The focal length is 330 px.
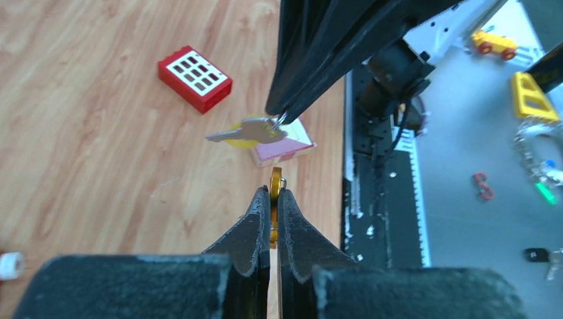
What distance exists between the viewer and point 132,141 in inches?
17.48

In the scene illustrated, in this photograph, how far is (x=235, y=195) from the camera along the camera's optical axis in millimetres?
445

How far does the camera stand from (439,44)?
0.43 m

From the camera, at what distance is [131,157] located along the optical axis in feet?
1.42

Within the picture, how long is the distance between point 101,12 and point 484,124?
0.73 metres

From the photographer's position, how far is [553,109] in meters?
0.69

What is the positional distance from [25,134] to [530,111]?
34.73 inches

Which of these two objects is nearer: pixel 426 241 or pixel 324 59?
pixel 324 59

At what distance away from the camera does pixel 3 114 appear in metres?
0.42

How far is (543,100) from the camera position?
0.69 meters

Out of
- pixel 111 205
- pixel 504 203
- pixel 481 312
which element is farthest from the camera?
pixel 504 203

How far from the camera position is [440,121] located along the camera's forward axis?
61.4 cm

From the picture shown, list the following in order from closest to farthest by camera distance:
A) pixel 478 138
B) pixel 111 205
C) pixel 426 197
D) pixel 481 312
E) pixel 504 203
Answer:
pixel 481 312 → pixel 111 205 → pixel 426 197 → pixel 504 203 → pixel 478 138

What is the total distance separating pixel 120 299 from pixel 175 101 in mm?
493

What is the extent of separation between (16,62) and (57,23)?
3.78 inches

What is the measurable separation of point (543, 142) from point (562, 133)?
0.201 ft

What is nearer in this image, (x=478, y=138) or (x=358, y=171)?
(x=358, y=171)

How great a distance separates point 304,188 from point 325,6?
0.33m

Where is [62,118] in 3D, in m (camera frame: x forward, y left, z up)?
(0.434, 0.298, 0.056)

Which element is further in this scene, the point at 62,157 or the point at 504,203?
the point at 504,203

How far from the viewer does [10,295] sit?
33.1 cm

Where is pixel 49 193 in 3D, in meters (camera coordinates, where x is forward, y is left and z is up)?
(0.386, 0.280, -0.041)

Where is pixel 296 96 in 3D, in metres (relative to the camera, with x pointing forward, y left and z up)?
(0.171, -0.008, 0.033)
